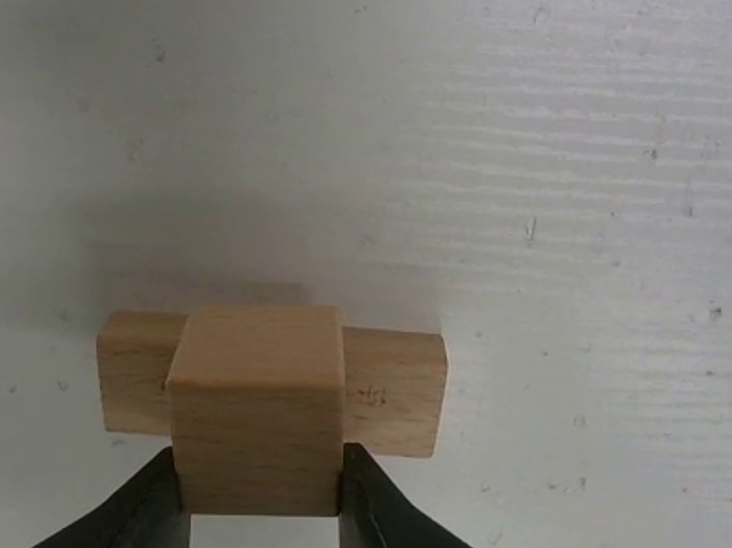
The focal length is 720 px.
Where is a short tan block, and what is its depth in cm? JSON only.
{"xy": [257, 371], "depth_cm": 12.6}
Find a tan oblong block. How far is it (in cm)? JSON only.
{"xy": [393, 369], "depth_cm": 15.1}
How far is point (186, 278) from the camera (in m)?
0.16
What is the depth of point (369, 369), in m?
0.15
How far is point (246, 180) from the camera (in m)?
0.15
